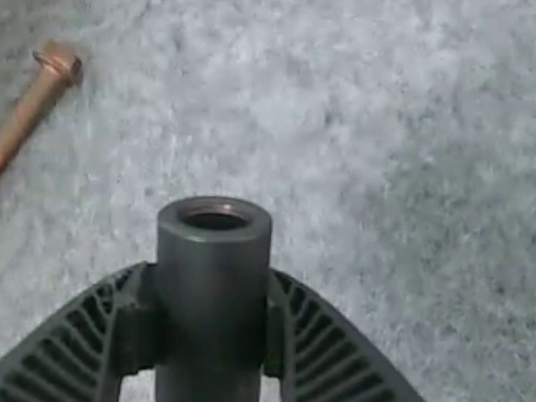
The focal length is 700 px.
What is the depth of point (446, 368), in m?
0.213
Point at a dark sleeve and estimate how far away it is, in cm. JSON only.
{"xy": [212, 320], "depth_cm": 12.0}
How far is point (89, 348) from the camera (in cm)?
10.7
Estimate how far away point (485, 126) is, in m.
0.239
